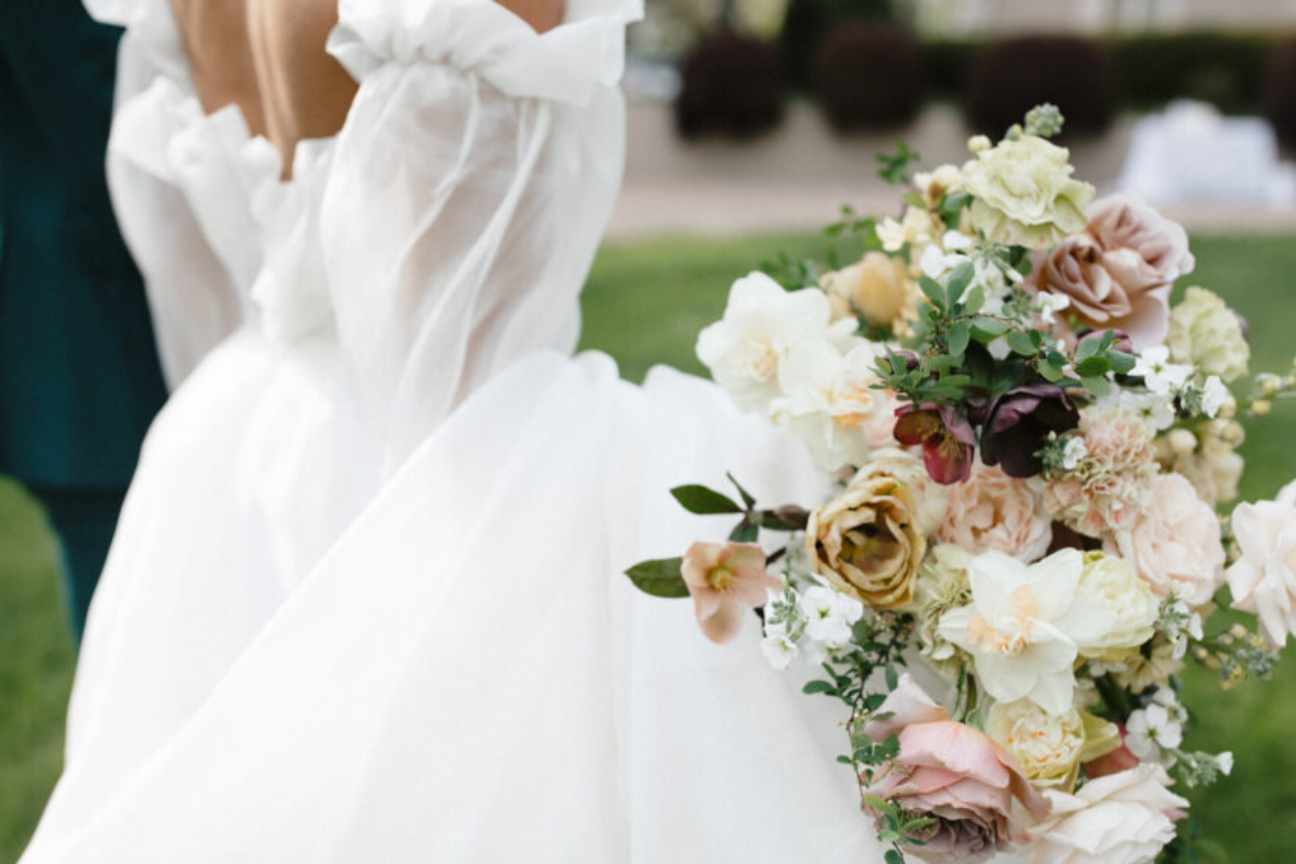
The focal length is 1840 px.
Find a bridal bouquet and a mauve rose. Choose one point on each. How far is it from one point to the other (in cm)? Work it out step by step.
Bridal bouquet: pixel (1013, 522), depth ≈ 96.0 cm
Mauve rose: pixel (951, 782), depth ≈ 88.7 cm
Offset across the image ≈ 13.2 cm
Depth offset = 96.0 − 88.7 = 7.3 cm
Distance = √(offset across the image² + depth offset²) = √(13.2² + 7.3²) = 15.1 cm
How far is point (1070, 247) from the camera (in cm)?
100.3
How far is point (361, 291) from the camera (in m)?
1.036
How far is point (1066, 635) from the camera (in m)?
0.907
